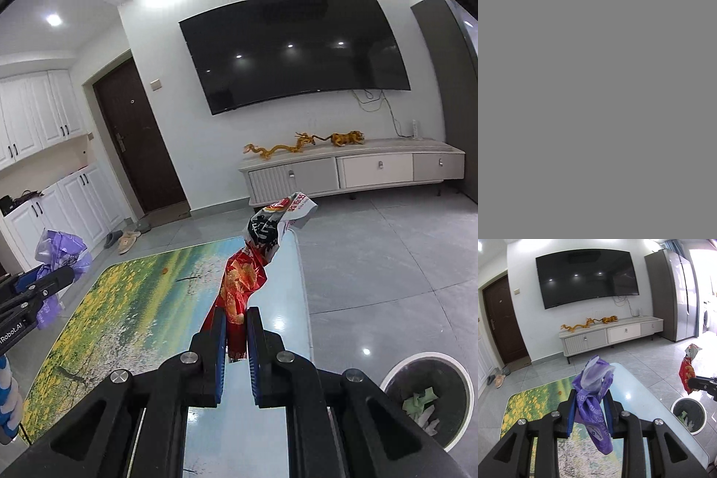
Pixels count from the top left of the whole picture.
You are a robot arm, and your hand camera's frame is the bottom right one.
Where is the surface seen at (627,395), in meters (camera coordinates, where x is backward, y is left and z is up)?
(-0.366, -0.104, -0.127)

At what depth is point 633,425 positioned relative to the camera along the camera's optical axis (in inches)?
2.60

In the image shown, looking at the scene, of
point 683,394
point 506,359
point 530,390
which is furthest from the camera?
point 506,359

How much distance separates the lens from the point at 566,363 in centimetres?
162.9

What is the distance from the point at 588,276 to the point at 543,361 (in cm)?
155.8

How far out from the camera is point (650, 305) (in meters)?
1.949

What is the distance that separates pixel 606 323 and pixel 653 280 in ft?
4.519

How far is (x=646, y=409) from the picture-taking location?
300mm

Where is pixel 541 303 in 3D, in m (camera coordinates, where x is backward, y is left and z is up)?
(-1.369, 0.814, 0.819)

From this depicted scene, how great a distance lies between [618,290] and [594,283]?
414 mm

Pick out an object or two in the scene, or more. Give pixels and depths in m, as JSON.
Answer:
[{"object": "crumpled purple plastic bag", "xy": [595, 386], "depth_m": 0.112}, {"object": "table", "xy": [533, 399], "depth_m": 0.400}]

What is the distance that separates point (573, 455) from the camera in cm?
20.3

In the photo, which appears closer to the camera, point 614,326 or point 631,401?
point 631,401

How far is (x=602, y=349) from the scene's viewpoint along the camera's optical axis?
186.7cm

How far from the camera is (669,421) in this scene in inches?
9.49

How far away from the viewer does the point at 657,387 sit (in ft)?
3.134

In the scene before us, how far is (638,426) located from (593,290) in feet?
5.844

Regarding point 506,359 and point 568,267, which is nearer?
point 568,267
